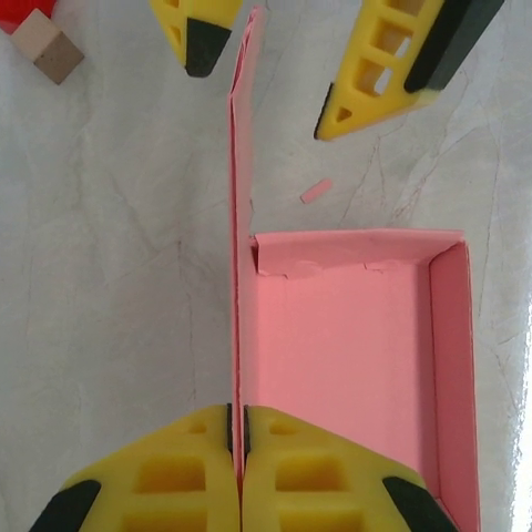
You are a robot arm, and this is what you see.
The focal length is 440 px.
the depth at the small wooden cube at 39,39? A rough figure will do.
294 mm
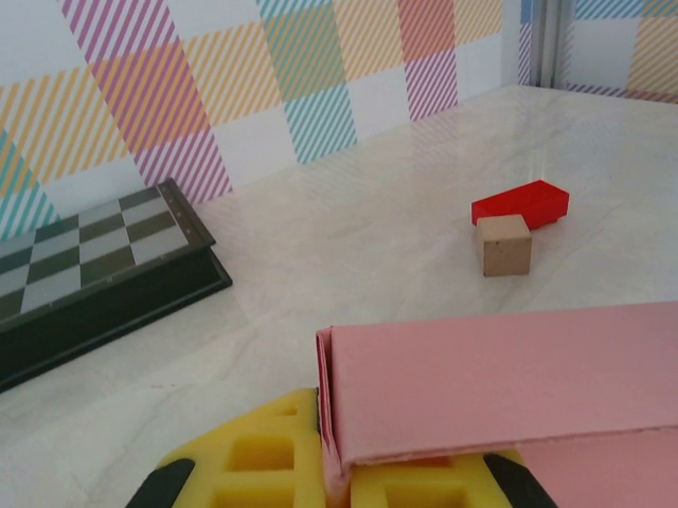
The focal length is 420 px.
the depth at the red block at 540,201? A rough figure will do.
306 mm
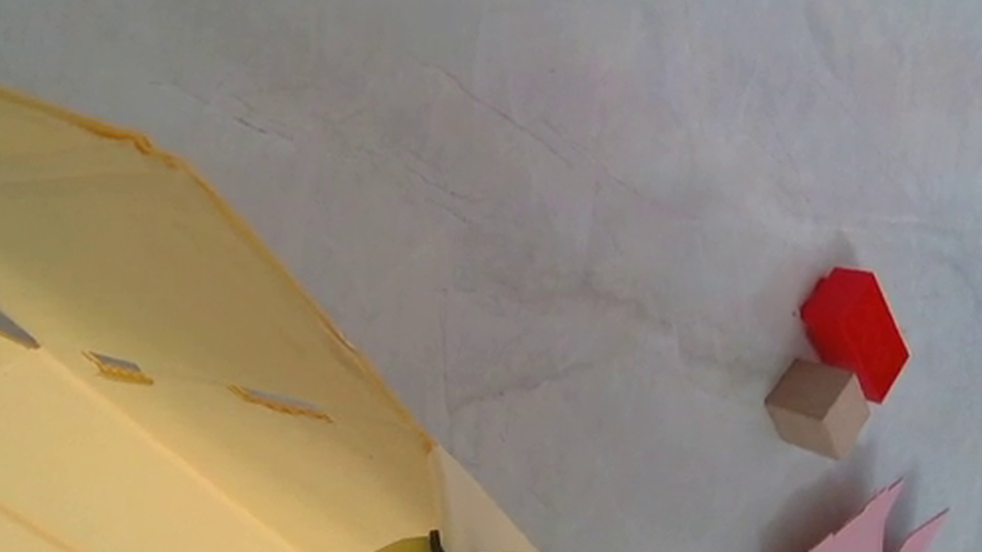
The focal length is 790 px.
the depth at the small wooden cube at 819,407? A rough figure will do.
346 mm
